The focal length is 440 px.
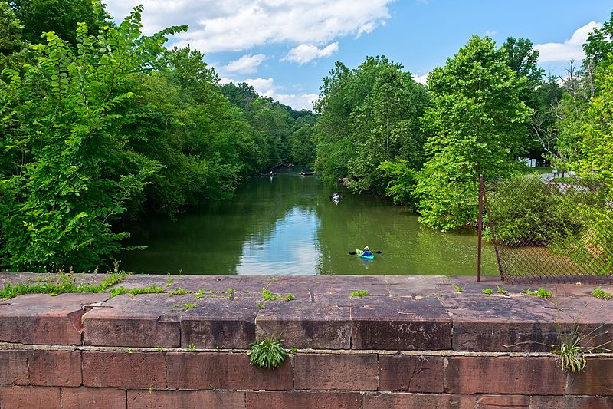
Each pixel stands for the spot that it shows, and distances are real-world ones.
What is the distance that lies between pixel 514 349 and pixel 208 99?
1269 inches

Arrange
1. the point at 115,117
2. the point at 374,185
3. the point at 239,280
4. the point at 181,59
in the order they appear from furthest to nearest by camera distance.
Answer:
1. the point at 374,185
2. the point at 181,59
3. the point at 115,117
4. the point at 239,280

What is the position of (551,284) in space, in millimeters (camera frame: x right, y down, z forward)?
(2770, 902, 5031)

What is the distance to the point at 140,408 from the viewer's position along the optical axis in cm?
416

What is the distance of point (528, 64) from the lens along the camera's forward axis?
5000 cm

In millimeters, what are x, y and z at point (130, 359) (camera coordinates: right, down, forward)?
(-1628, 1433, 4117)

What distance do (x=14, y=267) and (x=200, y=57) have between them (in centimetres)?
2898

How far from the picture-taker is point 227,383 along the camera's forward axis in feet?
13.4

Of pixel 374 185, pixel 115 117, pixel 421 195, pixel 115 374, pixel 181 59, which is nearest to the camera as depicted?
pixel 115 374

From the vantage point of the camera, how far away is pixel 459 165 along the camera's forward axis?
65.7ft

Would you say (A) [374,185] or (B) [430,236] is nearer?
(B) [430,236]

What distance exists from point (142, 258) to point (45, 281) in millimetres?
12816

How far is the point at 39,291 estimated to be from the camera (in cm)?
502

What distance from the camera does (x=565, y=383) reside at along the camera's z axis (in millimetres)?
3850

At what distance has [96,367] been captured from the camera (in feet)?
13.6

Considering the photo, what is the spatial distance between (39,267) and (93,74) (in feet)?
9.89

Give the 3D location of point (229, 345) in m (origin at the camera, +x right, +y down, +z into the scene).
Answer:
(-0.70, 1.29, 4.06)

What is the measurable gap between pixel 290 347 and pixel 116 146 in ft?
27.0

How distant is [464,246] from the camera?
19469 millimetres

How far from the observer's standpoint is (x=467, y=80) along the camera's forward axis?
20406 mm

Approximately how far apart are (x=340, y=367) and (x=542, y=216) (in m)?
5.30

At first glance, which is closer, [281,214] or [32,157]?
[32,157]

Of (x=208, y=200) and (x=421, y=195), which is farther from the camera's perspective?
(x=208, y=200)
